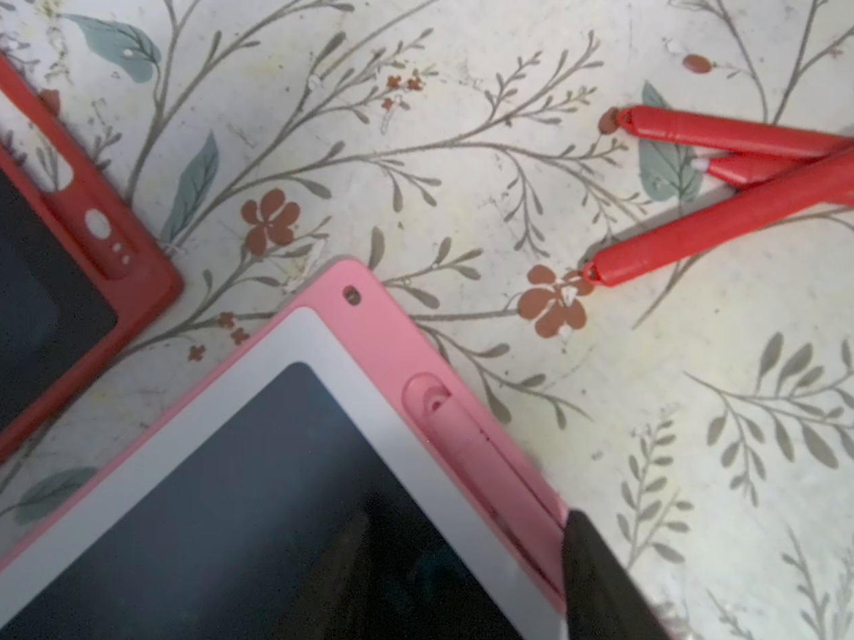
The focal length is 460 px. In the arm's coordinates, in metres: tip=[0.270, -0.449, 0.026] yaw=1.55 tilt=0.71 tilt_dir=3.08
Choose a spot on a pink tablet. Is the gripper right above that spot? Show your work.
Pink tablet: at (366, 301)
Spot straight below the gripper: (460, 527)
Error right in the image: about -0.022 m
Error up in the image: about 0.048 m
Image right, in the arm's axes = (cos(yaw), sin(yaw)) = (cos(1.55), sin(1.55)) = (0.021, 1.000)
Image up, in the arm's axes = (-sin(yaw), cos(yaw)) = (-1.000, 0.021)
Move = error right * image right + error up * image up = -0.022 * (0.021, 1.000) + 0.048 * (-1.000, 0.021) = (-0.048, -0.021) m
Goal = tip + move = (0.270, -0.449) + (-0.048, -0.021) = (0.222, -0.470) m
Length of the move = sqrt((-0.048)^2 + (-0.021)^2) = 0.052 m
Lined up (within 0.02 m)? 0.052 >= 0.02, so no
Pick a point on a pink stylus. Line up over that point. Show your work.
Pink stylus: at (469, 435)
Spot straight below the gripper: (460, 527)
Error right in the image: about 0.003 m
Error up in the image: about 0.018 m
Image right, in the arm's axes = (cos(yaw), sin(yaw)) = (cos(1.55), sin(1.55)) = (0.021, 1.000)
Image up, in the arm's axes = (-sin(yaw), cos(yaw)) = (-1.000, 0.021)
Move = error right * image right + error up * image up = 0.003 * (0.021, 1.000) + 0.018 * (-1.000, 0.021) = (-0.018, 0.003) m
Goal = tip + move = (0.270, -0.449) + (-0.018, 0.003) = (0.252, -0.446) m
Length of the move = sqrt((-0.018)^2 + 0.003^2) = 0.018 m
Lined up to begin with (within 0.02 m)? 0.018 < 0.02, so yes
